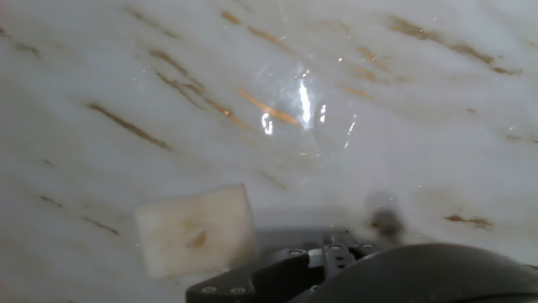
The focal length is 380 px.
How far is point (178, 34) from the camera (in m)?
0.363
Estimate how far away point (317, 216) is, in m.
0.356
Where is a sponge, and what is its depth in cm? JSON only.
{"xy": [197, 230], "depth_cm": 32.9}
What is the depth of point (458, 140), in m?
0.356
